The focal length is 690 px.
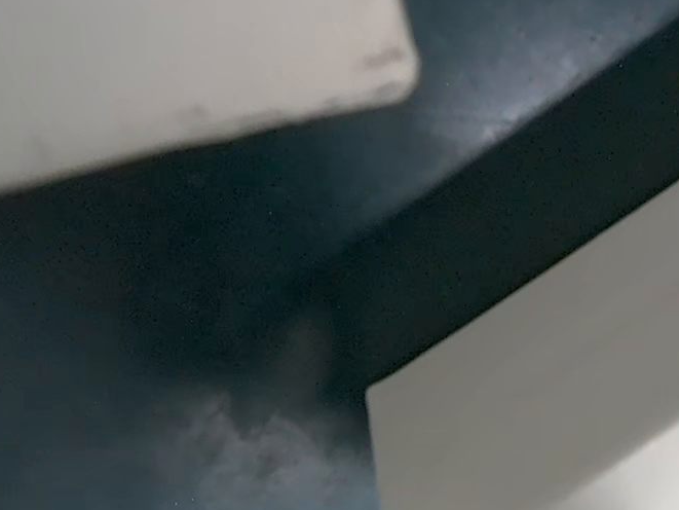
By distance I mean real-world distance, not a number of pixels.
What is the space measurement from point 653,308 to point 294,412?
0.057 metres

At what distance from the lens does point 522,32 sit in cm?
9.1

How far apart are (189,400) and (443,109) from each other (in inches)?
2.14

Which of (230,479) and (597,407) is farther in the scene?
(230,479)

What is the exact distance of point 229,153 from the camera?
96 mm

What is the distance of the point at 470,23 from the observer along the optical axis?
90 millimetres

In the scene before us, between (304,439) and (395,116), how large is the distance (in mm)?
51

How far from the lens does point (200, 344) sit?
4.22 inches

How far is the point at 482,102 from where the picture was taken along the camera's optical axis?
0.310 feet

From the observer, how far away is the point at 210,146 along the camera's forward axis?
9.5 centimetres

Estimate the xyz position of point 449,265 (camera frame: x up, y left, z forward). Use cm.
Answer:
(-0.1, -1.7, 10.4)

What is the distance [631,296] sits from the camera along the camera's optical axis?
9.4 centimetres

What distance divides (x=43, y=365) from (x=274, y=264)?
32mm

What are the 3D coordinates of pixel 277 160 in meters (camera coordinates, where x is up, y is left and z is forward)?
(0.011, 0.007, 0.097)

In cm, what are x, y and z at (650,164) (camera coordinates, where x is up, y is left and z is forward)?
(1.4, -4.8, 10.0)

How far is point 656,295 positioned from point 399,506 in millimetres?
46

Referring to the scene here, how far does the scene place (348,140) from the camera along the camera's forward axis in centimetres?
9.6

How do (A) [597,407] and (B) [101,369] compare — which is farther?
(B) [101,369]

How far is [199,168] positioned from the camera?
0.315ft

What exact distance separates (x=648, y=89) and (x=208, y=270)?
0.220 feet
